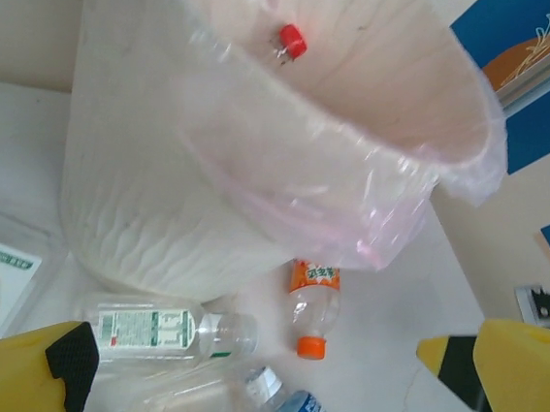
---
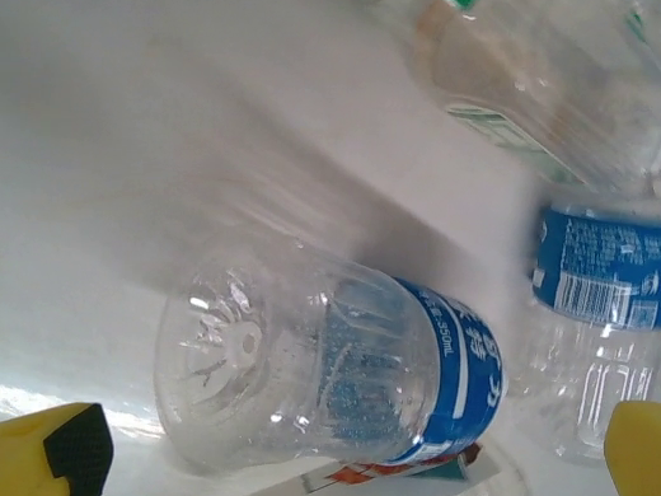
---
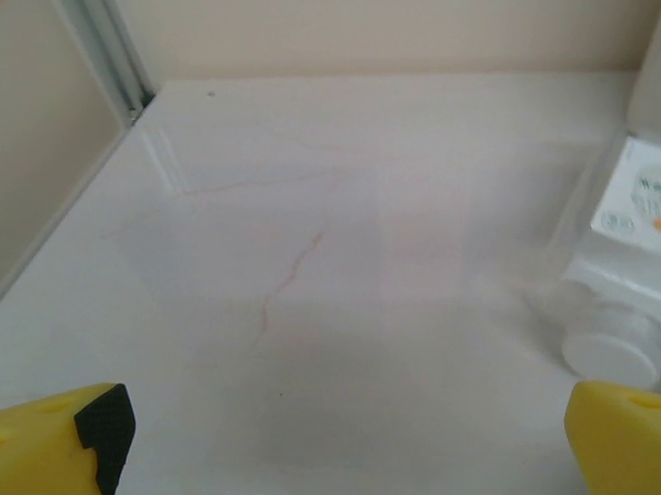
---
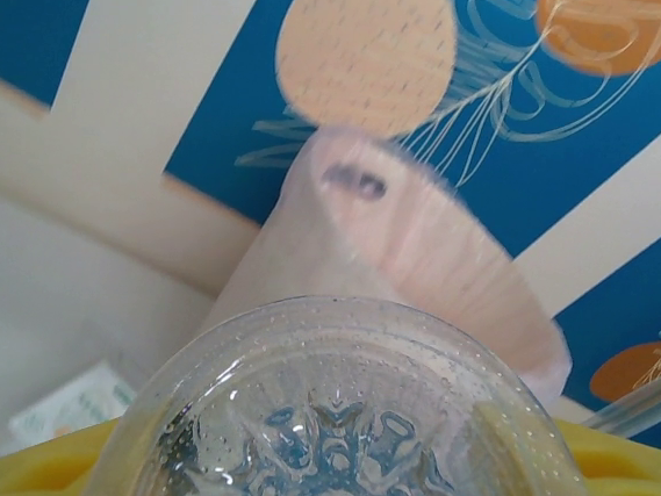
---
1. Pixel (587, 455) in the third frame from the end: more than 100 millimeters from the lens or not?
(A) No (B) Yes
(B) Yes
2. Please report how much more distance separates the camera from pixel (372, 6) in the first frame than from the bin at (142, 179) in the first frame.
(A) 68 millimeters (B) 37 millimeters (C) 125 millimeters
(C) 125 millimeters
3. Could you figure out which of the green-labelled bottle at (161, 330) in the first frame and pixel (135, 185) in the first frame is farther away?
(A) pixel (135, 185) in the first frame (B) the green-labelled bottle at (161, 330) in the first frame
(B) the green-labelled bottle at (161, 330) in the first frame
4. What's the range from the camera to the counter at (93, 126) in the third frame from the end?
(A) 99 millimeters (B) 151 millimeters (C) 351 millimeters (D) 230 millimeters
(B) 151 millimeters
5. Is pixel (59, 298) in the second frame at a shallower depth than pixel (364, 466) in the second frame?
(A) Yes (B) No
(A) Yes
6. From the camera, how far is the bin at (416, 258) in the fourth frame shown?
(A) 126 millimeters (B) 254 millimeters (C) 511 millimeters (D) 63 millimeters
(C) 511 millimeters
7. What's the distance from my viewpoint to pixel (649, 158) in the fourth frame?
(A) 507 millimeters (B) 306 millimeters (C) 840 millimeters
(A) 507 millimeters
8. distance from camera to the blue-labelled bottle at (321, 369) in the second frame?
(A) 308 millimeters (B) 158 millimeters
(B) 158 millimeters
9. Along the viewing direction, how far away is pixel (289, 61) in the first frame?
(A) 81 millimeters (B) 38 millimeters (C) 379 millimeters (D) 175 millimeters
(C) 379 millimeters
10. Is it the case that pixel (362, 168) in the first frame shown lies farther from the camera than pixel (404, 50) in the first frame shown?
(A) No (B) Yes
(A) No
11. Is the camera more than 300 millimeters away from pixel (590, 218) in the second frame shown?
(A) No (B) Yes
(A) No
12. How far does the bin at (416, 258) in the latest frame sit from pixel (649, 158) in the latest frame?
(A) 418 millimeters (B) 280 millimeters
(B) 280 millimeters
